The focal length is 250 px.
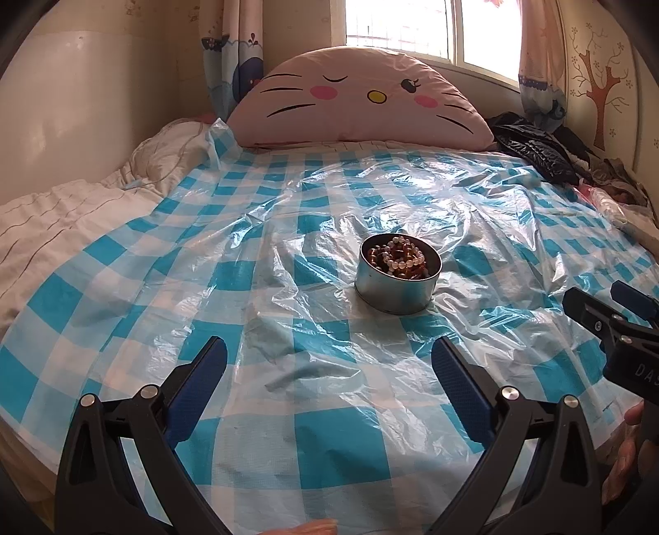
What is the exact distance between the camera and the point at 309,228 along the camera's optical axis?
1.271 feet

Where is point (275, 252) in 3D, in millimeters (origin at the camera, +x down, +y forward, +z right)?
(-21, 334, -68)

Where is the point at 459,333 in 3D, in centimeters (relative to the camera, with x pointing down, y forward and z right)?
(6.9, 23.4, 13.8)

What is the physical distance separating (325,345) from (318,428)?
0.290 ft

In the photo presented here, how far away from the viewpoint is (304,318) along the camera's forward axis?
9.97 inches

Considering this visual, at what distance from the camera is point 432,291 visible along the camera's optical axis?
0.892ft

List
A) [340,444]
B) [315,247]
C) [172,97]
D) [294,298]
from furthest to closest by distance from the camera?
1. [172,97]
2. [315,247]
3. [294,298]
4. [340,444]

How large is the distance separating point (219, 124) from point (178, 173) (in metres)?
0.218

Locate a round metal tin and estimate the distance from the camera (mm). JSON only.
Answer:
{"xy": [397, 283], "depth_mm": 247}

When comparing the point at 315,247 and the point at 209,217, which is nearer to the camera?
the point at 315,247

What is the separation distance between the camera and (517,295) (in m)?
0.265

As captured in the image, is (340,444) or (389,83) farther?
(389,83)

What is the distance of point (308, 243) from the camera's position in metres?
0.355

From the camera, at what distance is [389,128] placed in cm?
82.4

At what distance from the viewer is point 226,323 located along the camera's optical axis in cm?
24.5

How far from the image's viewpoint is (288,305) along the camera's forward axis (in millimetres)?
264

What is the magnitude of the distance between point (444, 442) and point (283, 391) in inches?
4.78

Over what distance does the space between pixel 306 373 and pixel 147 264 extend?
0.245 meters
